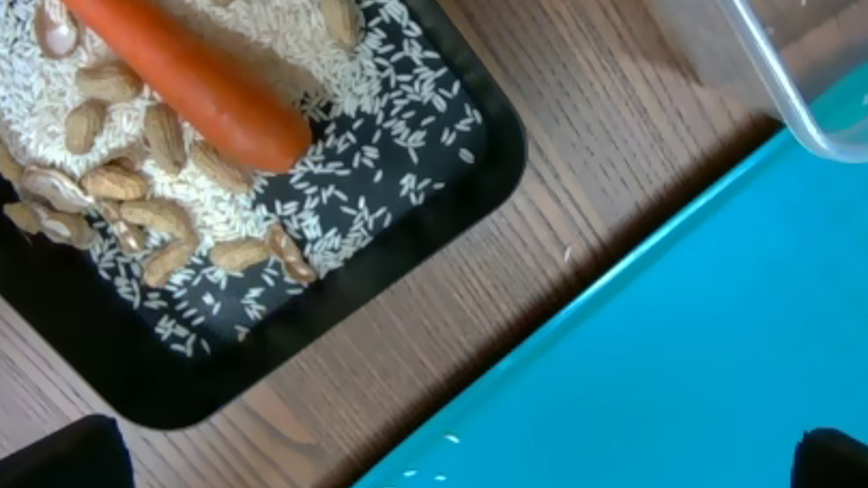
Operator: Align with the carrot: left or right?
Robot: left
Operator: Looking at the image, is the rice situated on the gripper's left or right?
Robot: left
Operator: Tell me the along-axis distance from the gripper's tips to the carrot. Roughly is fine.
Robot: 17 cm
Operator: what's the side-to-side gap from the fingers to the black tray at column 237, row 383
Roughly is fine.
Robot: left by 9 cm
Operator: In the image, to point at the carrot, up or down for the end effector?
Robot: up
Operator: What is the depth gap between the gripper fingertips and the rice, along the approach direction only? Roughly is fine.
Robot: 20 cm
